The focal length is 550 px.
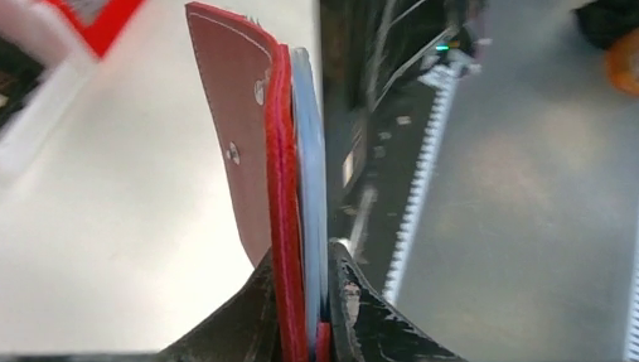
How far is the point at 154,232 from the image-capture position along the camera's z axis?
487 mm

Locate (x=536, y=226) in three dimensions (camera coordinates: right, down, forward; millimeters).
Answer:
(266, 56, 670)

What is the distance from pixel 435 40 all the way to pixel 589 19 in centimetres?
62.7

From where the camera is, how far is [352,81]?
0.218m

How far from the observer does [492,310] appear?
2.018ft

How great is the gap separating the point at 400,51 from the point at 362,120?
0.120 feet

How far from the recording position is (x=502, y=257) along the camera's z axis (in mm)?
637

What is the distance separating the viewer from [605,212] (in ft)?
2.381

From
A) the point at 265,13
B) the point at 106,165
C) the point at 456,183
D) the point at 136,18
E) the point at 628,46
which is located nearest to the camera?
the point at 106,165

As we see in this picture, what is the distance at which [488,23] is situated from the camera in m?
0.716

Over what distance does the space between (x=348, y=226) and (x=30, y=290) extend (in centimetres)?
29.6

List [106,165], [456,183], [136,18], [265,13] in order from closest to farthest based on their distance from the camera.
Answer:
1. [106,165]
2. [136,18]
3. [265,13]
4. [456,183]

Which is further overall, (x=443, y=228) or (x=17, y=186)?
(x=443, y=228)

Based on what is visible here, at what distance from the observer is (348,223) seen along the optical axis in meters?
0.565

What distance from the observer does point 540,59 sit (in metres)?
0.739

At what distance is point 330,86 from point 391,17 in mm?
38

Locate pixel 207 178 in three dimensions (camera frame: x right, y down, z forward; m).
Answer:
(-0.107, -0.002, 0.518)

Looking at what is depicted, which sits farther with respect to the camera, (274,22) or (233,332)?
(274,22)

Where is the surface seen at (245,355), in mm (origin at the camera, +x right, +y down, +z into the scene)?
(-10, 24, 76)

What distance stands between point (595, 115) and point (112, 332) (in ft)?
2.207

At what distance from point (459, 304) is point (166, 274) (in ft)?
1.037

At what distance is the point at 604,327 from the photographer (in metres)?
0.680

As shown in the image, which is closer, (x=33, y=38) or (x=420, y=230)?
(x=33, y=38)
